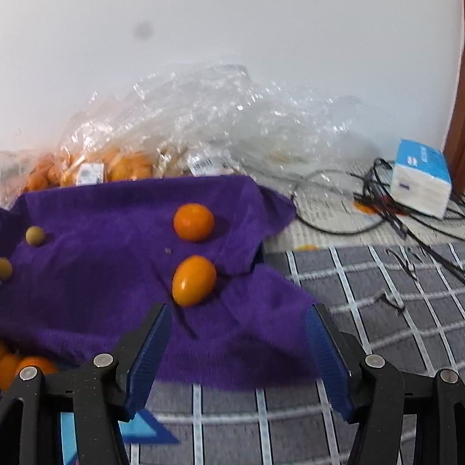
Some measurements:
**Question:** What's the small orange at x=193, y=222's width? A rough figure will do. Say it as you would aloud.
**Answer:** four centimetres

**Question:** I need to know which is nearer the camera, the grey grid-patterned cover or the small orange at x=193, y=222.
**Answer:** the grey grid-patterned cover

